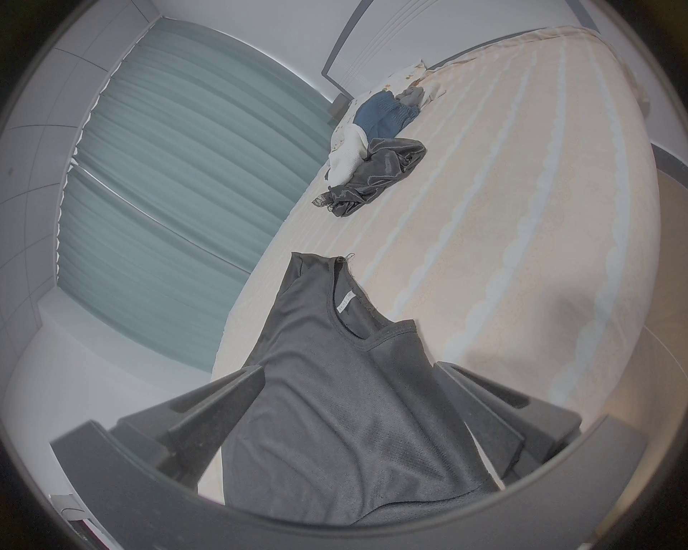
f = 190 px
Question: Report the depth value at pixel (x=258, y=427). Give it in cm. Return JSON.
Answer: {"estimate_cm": 26.0}

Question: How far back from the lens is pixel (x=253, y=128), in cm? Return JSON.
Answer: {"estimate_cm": 117.0}

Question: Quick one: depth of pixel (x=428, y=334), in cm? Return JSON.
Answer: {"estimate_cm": 14.7}

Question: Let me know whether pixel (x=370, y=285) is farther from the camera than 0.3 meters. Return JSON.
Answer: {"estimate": false}

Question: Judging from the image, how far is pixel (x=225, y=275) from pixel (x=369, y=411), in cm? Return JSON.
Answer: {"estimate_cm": 188.1}

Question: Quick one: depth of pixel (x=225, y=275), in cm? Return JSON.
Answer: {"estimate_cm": 161.4}

